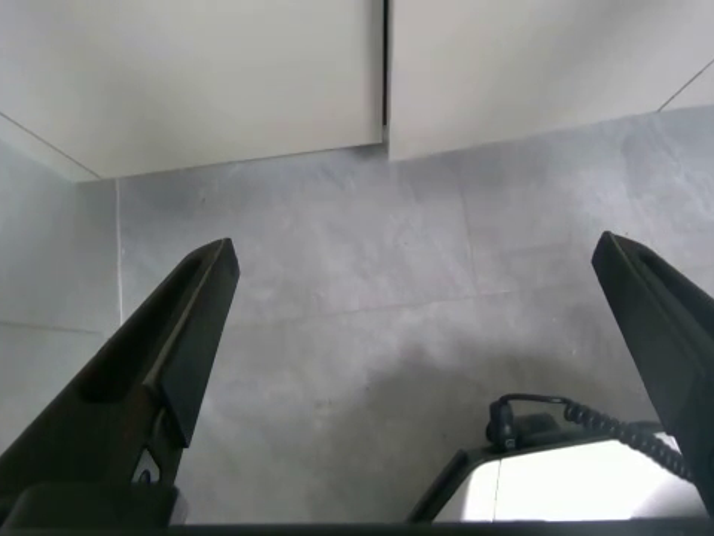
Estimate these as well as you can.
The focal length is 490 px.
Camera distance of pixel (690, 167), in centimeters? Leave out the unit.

75.0

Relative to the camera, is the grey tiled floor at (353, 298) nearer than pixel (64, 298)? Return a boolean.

false

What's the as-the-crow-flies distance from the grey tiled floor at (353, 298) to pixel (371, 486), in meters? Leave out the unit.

0.277

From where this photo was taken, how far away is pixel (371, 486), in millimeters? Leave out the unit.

693

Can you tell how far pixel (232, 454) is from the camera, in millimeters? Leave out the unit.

711

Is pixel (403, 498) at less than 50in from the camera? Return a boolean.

true

